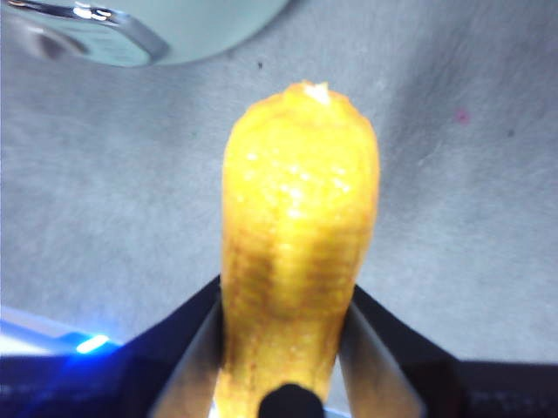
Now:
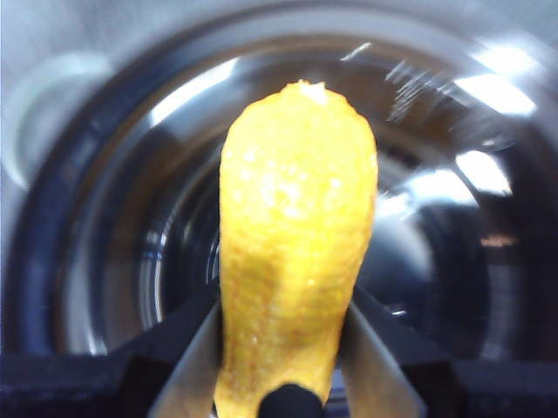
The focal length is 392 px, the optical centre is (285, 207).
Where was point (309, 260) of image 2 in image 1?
moved
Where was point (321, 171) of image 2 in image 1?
moved
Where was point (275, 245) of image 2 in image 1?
moved
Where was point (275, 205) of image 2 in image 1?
moved
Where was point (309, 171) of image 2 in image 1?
moved
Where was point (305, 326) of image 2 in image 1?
moved
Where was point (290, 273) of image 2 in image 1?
moved
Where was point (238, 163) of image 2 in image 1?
moved
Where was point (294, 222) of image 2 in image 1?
moved
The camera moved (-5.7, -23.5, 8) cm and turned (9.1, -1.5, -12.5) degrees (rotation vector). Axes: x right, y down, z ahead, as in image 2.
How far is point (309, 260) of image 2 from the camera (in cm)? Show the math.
Match in image 1: it moved, so can't triangulate
Depth ≈ 8.9 cm
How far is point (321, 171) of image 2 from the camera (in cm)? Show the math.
Match in image 1: it moved, so can't triangulate
Depth ≈ 8.6 cm
